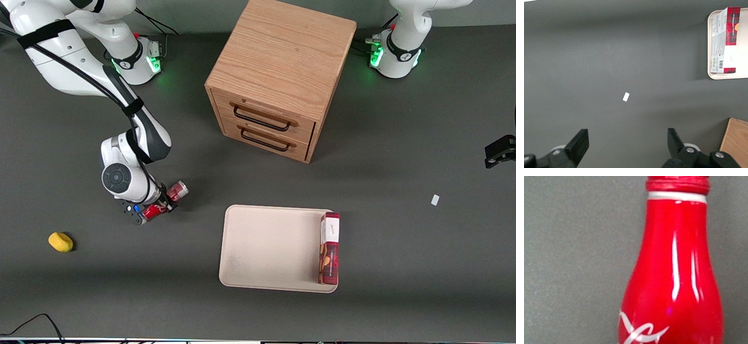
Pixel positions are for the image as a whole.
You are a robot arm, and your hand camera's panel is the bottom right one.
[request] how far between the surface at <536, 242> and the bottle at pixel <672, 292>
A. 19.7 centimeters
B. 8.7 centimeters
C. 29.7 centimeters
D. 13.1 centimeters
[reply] B.
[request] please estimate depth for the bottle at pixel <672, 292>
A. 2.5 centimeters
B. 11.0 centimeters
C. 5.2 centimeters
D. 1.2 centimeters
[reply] B.
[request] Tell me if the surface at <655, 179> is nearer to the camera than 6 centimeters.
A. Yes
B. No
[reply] B.
